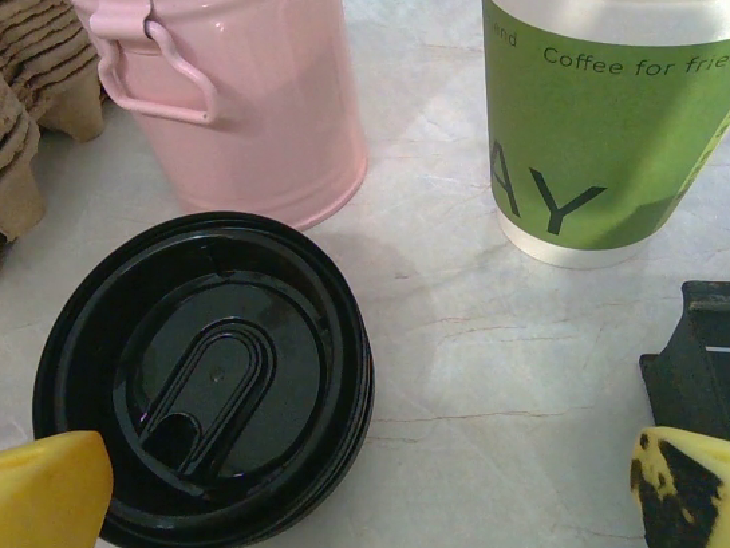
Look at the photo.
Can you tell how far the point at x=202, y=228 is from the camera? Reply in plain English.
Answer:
The distance between the lens and the point at x=202, y=228 is 0.155 m.
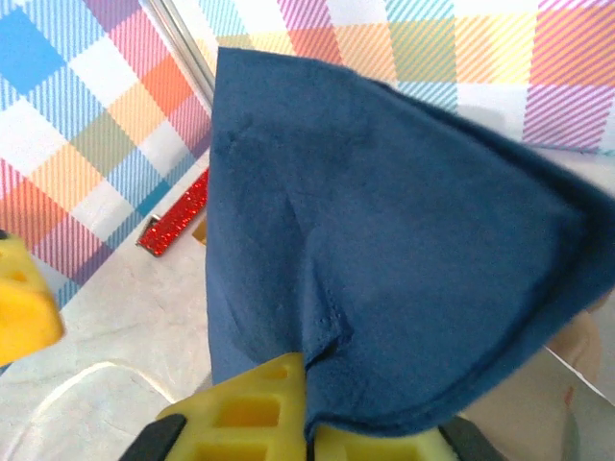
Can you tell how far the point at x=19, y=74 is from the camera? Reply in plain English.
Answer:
The distance between the lens and the point at x=19, y=74 is 0.558 m.
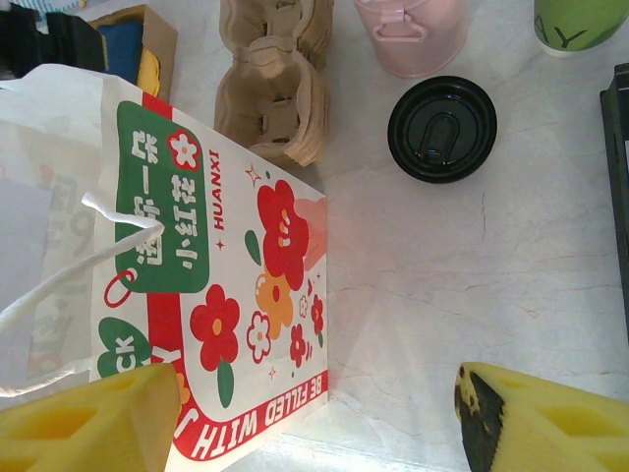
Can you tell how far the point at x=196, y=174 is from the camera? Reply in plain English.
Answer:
The distance between the lens and the point at x=196, y=174 is 0.222 m.
